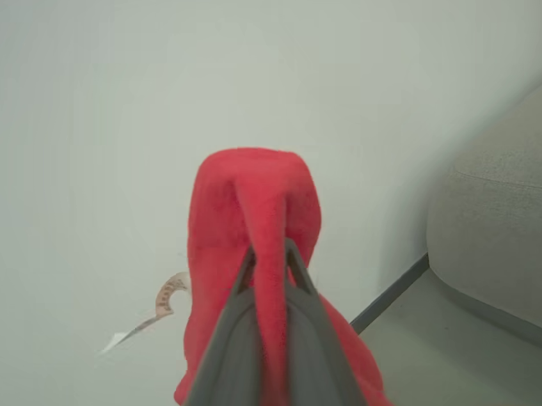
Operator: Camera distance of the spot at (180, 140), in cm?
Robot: That's 36.3 centimeters.
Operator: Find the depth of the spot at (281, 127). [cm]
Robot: I'd estimate 42.8 centimeters.
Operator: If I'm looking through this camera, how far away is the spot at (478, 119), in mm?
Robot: 689 millimeters.
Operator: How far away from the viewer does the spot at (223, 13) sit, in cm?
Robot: The spot at (223, 13) sits about 34.5 centimeters away.
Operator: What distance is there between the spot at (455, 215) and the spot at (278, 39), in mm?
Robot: Approximately 376 millimeters.
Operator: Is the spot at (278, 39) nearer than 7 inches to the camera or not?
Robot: No
